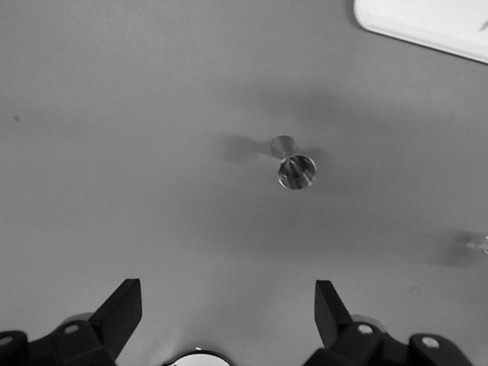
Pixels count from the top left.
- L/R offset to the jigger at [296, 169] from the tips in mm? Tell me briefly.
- Roughly 72 mm right.
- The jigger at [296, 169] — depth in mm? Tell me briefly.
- Depth: 367 mm.
